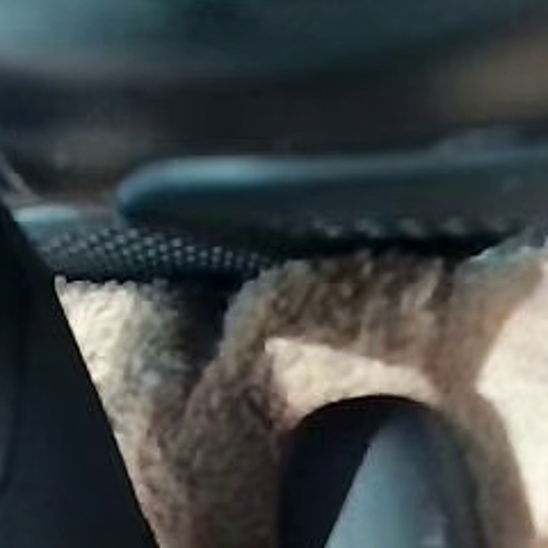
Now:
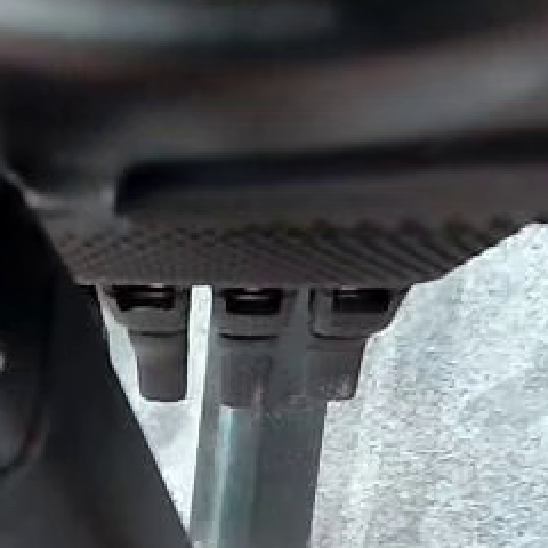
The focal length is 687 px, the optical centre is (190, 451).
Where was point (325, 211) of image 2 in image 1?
on the gripper
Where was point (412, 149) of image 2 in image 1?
on the gripper
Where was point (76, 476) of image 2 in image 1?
on the gripper
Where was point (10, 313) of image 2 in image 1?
on the gripper
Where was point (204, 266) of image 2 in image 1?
on the gripper
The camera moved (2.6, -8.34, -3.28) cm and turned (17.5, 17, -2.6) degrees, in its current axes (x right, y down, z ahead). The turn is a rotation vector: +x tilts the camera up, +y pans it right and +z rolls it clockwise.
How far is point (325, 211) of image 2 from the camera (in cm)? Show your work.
Match in image 1: it moves with the camera, so can't triangulate
Depth by eye ≈ 6.2 cm
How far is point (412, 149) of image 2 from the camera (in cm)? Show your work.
Match in image 1: it moves with the camera, so can't triangulate
Depth by eye ≈ 5.3 cm
